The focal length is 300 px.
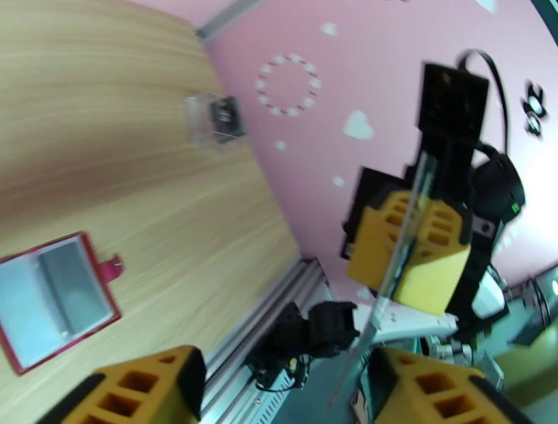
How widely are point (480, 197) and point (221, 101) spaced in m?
0.492

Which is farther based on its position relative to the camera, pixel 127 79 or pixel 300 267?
pixel 300 267

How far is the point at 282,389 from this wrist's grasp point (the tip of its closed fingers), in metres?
0.434

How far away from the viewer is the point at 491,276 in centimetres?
33.6

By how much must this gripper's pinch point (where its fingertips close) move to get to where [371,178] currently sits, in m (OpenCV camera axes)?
(0.054, -0.073, 0.088)

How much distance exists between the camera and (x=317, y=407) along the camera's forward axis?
50.6 centimetres

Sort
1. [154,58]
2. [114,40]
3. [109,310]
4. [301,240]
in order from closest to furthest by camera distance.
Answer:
1. [109,310]
2. [114,40]
3. [154,58]
4. [301,240]

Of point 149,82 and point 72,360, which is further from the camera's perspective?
point 149,82

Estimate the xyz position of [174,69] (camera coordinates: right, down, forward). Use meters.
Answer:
(-0.224, -0.309, 0.520)

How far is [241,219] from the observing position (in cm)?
55.0

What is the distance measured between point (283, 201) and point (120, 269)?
54.1cm

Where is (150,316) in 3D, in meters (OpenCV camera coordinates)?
(-0.158, 0.117, 0.311)

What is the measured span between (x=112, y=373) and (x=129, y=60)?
0.526 m

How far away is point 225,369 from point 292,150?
0.536m

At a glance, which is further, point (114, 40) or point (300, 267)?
point (300, 267)

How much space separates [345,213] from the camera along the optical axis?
724 millimetres

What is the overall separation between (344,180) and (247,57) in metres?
0.421

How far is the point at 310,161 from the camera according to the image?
0.721m

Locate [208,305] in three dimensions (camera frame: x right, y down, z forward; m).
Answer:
(-0.106, 0.125, 0.401)

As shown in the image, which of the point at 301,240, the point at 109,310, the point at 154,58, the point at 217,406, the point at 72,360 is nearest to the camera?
the point at 72,360

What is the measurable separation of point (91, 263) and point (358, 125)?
0.612 metres

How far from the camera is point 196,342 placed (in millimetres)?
352

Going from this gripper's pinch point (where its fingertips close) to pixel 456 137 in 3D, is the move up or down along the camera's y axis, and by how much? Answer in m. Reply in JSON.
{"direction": "up", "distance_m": 0.094}

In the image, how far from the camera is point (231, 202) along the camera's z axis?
53.9cm

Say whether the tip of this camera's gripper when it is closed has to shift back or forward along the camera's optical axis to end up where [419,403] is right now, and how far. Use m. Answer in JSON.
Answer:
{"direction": "back", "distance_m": 0.035}

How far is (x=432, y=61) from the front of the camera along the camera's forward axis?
54.0cm

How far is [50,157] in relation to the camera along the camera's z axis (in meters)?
0.250
